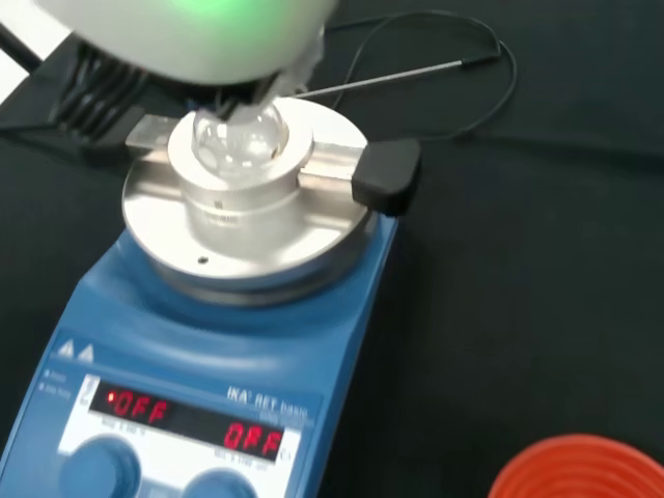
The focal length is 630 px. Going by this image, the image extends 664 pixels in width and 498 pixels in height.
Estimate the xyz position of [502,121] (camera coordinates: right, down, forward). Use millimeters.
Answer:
(137, -105, 520)

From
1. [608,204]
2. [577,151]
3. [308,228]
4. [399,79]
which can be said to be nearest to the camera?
[308,228]

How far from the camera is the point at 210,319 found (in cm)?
34.2

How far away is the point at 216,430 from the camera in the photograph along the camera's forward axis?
12.38 inches

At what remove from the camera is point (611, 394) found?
0.36 meters

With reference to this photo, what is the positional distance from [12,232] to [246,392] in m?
0.28

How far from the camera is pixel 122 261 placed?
14.53 inches

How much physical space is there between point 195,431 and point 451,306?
18.0cm

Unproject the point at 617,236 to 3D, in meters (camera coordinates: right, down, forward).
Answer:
(0.191, -0.009, 0.432)

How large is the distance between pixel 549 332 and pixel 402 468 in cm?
12.5

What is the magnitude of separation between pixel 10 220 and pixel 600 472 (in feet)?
1.47

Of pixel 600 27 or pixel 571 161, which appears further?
pixel 600 27

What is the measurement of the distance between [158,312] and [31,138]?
30.9cm

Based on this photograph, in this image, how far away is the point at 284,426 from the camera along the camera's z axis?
31.1 cm

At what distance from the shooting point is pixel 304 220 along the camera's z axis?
13.32 inches

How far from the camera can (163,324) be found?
0.34 meters

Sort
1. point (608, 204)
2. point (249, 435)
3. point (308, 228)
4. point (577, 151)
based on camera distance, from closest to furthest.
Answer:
1. point (249, 435)
2. point (308, 228)
3. point (608, 204)
4. point (577, 151)

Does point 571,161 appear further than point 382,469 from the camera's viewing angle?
Yes

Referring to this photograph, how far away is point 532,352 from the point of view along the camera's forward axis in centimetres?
38.2

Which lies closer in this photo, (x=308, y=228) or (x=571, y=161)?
(x=308, y=228)

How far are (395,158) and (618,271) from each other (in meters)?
0.19

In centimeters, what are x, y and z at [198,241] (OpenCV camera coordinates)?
(-7.2, -0.5, 33.7)

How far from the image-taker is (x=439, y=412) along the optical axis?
1.192 ft
